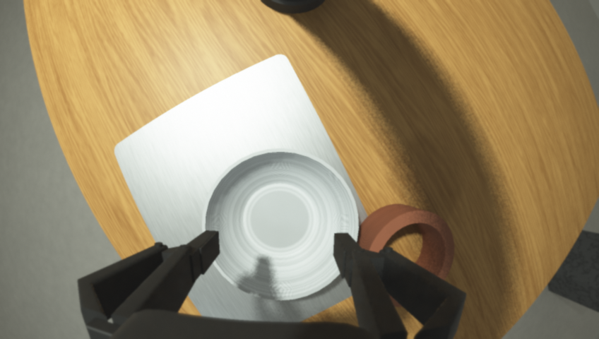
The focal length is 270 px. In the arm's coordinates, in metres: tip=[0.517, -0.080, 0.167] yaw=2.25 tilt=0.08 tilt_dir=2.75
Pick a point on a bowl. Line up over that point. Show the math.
Bowl: at (279, 222)
Where the gripper would land: (275, 216)
Error right in the picture ≈ 0.004 m
Error up in the picture ≈ -0.007 m
Picture right, in the arm's axes = (cos(yaw), sin(yaw)) = (cos(2.25), sin(2.25)) = (-0.628, 0.778)
Picture up, in the arm's axes = (-sin(yaw), cos(yaw)) = (-0.778, -0.628)
Move = error right × picture right + error up × picture up = 0.004 × (-0.628, 0.778) + (-0.007) × (-0.778, -0.628) = (0.003, 0.008) m
Goal = tip + move = (0.517, -0.080) + (0.003, 0.008) = (0.520, -0.072) m
Distance to move = √(0.003² + 0.008²) = 0.009 m
Lined up before the move (within 0.02 m)? 0.009 < 0.02, so yes
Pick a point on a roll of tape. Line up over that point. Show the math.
Roll of tape: at (431, 236)
Where the gripper would land: (275, 216)
Error right in the picture ≈ 0.164 m
Error up in the picture ≈ -0.024 m
Picture right, in the arm's axes = (cos(yaw), sin(yaw)) = (cos(2.25), sin(2.25)) = (-0.628, 0.778)
Picture up, in the arm's axes = (-sin(yaw), cos(yaw)) = (-0.778, -0.628)
Move = error right × picture right + error up × picture up = 0.164 × (-0.628, 0.778) + (-0.024) × (-0.778, -0.628) = (-0.084, 0.143) m
Goal = tip + move = (0.517, -0.080) + (-0.084, 0.143) = (0.433, 0.063) m
Distance to move = √((-0.084)² + 0.143²) = 0.166 m
Lined up before the move (within 0.02 m)? 0.166 ≥ 0.02, so no
